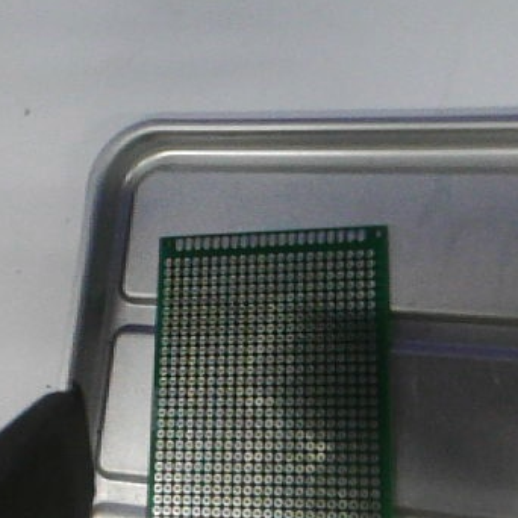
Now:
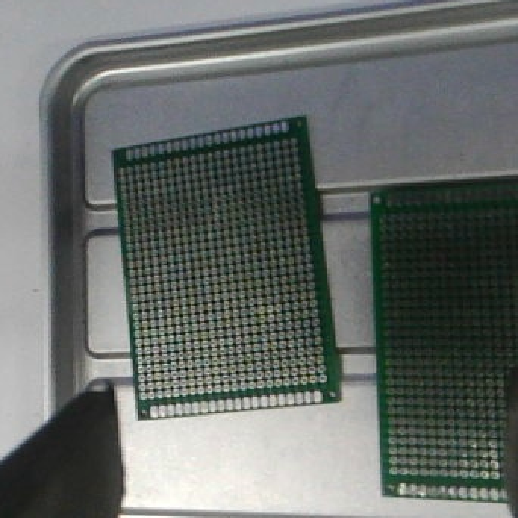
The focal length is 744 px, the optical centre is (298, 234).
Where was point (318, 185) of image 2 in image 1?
[393, 307]
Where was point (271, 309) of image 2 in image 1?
[323, 447]
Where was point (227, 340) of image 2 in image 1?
[265, 477]
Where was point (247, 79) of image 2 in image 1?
[324, 178]
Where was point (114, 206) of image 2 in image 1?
[153, 301]
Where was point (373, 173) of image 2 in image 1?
[459, 301]
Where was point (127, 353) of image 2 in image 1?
[144, 477]
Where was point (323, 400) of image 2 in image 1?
out of view
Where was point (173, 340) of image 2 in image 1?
[200, 468]
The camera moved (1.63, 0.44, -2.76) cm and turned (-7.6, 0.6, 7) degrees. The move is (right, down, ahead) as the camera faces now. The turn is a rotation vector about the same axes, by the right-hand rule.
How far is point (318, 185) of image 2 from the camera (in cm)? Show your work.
Match in image 1: (393, 307)
Lens distortion: small
With the camera's turn undone = (393, 307) rotated by (7.6, -0.6, -7) degrees = (387, 197)
Parallax in x = 387 - 318 = 69 px
Pixels from centre = 387 - 298 = 89 px
Depth = (focal length * move right - pixels from centre * move ahead) / parallax = (744 * 1.63 - 89 * (-2.76)) / 69 = (1212.72 - (-245.64)) / 69 = 1458.36 / 69 = 21.1 cm
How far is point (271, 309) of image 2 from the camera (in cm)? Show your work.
Match in image 1: (323, 447)
Lens distortion: small
With the camera's turn undone = (323, 447) rotated by (7.6, -0.6, -7) degrees = (334, 340)
Parallax in x = 334 - 271 = 63 px
Pixels from centre = 334 - 298 = 36 px
Depth = (focal length * move right - pixels from centre * move ahead) / parallax = (744 * 1.63 - 36 * (-2.76)) / 63 = (1212.72 - (-99.36)) / 63 = 1312.08 / 63 = 20.8 cm
